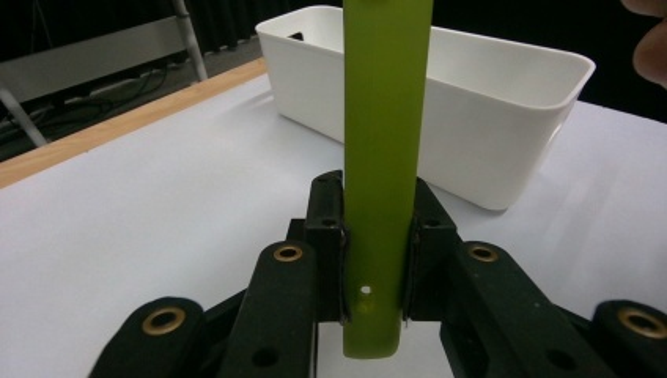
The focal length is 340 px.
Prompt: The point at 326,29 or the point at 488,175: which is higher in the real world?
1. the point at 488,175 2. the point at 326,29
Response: 2

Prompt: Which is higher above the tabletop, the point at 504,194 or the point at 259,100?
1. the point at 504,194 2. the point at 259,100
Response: 1

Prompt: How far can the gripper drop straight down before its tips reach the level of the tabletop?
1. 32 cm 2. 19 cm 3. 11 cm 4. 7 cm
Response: 3

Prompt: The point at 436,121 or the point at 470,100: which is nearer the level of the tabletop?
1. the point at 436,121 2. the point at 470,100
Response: 1

